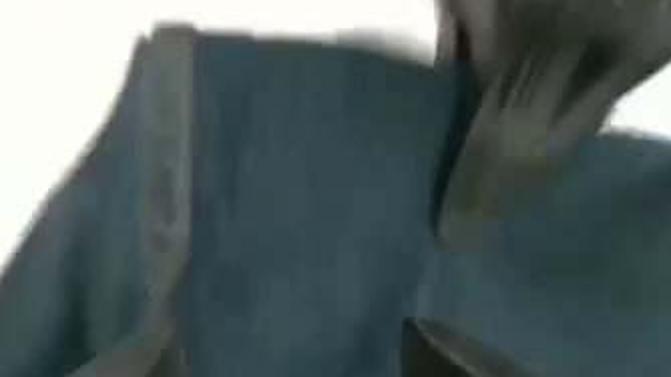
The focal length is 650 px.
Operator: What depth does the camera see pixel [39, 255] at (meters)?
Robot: 0.171 meters
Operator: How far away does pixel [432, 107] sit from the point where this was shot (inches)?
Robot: 8.8 inches
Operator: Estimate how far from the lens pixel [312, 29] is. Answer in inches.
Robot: 10.2 inches
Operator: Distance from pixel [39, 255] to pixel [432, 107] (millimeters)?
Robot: 133 millimeters
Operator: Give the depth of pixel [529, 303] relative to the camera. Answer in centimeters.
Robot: 20.8 centimeters
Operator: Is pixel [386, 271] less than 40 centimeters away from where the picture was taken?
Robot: yes
